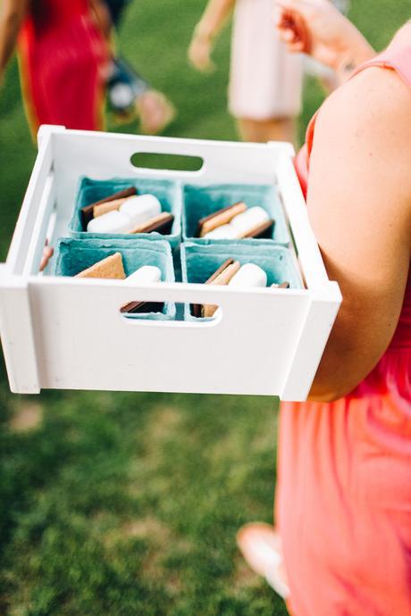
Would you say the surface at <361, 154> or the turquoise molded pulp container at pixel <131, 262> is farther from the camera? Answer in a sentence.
Looking at the surface at <361, 154> and the turquoise molded pulp container at pixel <131, 262>, the one further back is the turquoise molded pulp container at pixel <131, 262>.
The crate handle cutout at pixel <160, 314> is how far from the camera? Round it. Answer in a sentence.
Measured from the camera, the crate handle cutout at pixel <160, 314> is 32 in away.
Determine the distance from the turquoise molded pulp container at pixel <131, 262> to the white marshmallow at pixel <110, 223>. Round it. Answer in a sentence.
Going straight from the turquoise molded pulp container at pixel <131, 262> to the white marshmallow at pixel <110, 223> covers 2 in.
